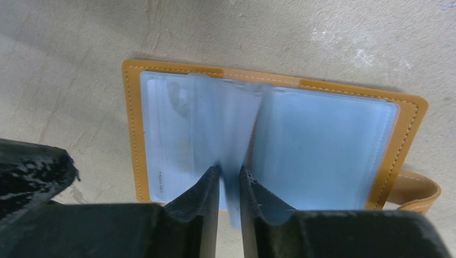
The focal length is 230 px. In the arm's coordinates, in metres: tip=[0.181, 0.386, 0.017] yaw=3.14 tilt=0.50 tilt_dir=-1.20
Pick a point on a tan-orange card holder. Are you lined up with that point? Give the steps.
Tan-orange card holder: pixel (403, 187)
Going straight down, the gripper lands at: (229, 173)
Gap right in the picture ~ 0.103 m
Gap up in the picture ~ -0.002 m
Picture right, in the arm's axes = (cos(yaw), sin(yaw)) = (cos(3.14), sin(3.14)) = (-1.000, 0.002)
Picture up, in the arm's axes = (-sin(yaw), cos(yaw)) = (-0.002, -1.000)
Move = gap right * picture right + gap up * picture up = 0.103 * (-1.000, 0.002) + (-0.002) * (-0.002, -1.000) = (-0.103, 0.002) m
New position = tip + move = (0.181, 0.386) + (-0.103, 0.002) = (0.078, 0.388) m
Distance to move = sqrt((-0.103)**2 + 0.002**2) = 0.103 m
Lined up (within 0.02 m)? 0.103 >= 0.02, so no
